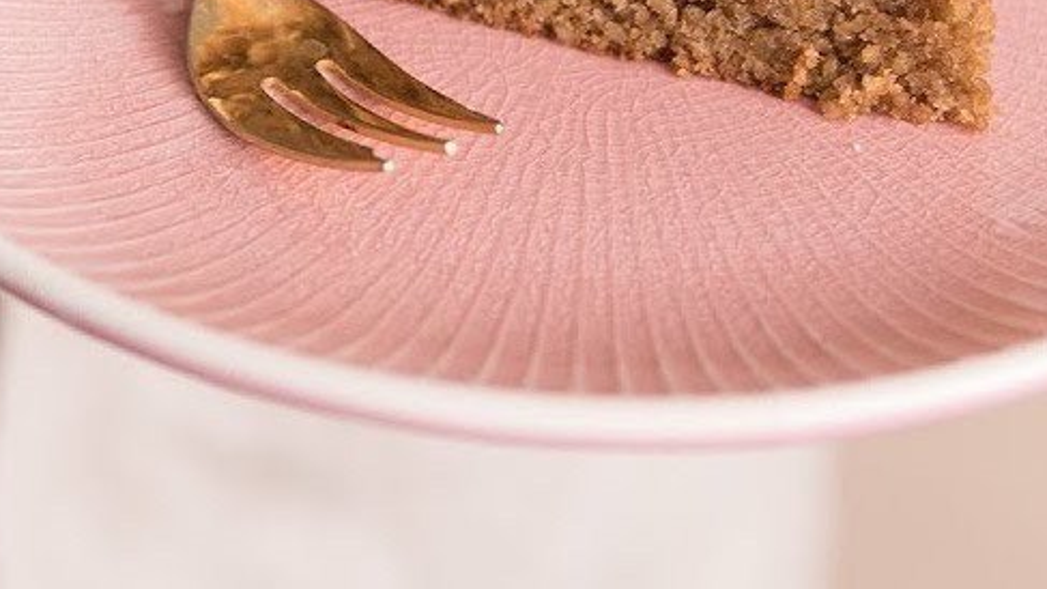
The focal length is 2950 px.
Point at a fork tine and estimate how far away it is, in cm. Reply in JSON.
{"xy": [349, 115], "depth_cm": 37.2}
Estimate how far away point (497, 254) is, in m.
0.354
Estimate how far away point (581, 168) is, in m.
0.369
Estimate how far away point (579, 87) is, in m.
0.390
